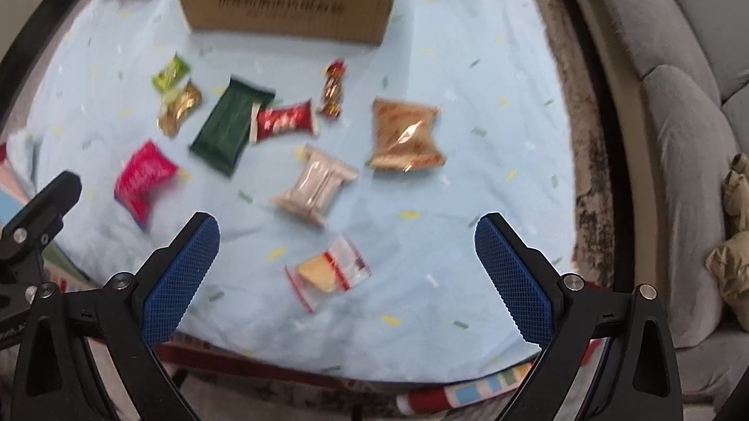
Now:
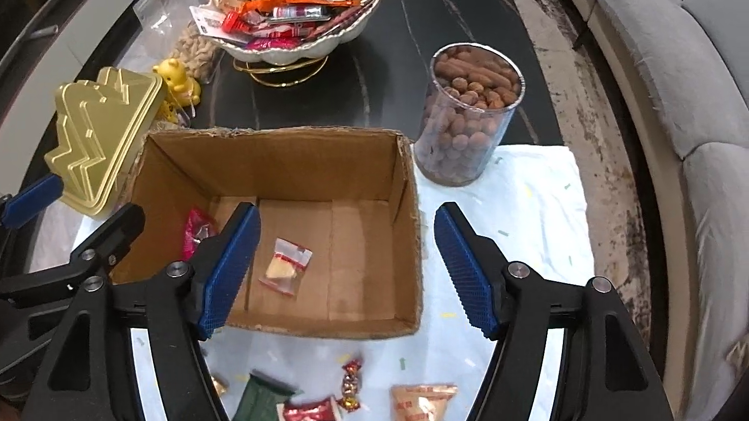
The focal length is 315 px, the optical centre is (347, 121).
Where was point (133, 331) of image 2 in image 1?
[115, 69]
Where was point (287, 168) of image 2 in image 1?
out of view
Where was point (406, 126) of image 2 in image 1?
out of view
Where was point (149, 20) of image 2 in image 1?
out of view
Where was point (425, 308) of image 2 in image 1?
[406, 41]
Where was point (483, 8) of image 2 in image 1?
out of view
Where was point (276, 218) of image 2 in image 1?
out of view
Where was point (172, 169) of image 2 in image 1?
out of view
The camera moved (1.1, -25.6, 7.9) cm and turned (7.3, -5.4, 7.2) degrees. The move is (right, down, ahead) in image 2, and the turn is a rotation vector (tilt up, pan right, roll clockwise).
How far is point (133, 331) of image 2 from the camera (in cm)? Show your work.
In image 1: (115, 69)
Lens distortion: too large to triangulate
Depth by eye: about 26.0 cm
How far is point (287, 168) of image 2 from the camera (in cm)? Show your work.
In image 1: out of view, so can't triangulate
Depth by eye: about 28.4 cm
